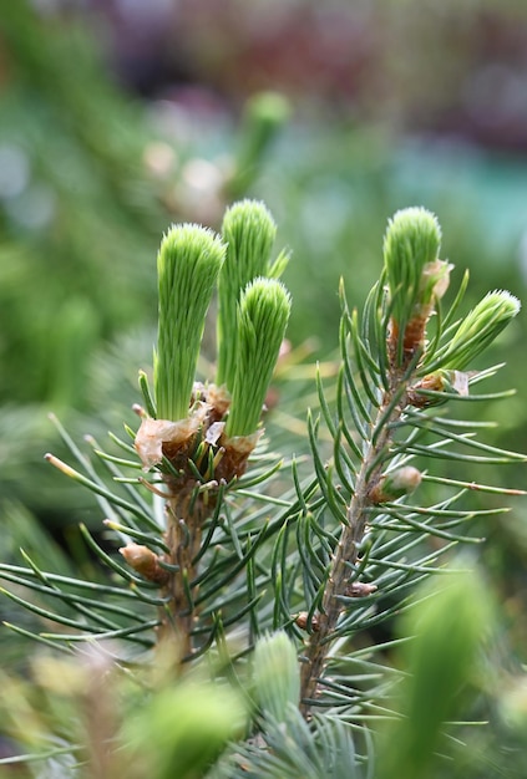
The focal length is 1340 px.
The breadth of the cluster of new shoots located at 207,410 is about 17 millimeters.
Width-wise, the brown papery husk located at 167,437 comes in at 8 millimeters.
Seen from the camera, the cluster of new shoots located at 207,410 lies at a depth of 192 millimeters.
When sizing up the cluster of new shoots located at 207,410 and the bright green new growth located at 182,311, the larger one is the cluster of new shoots.
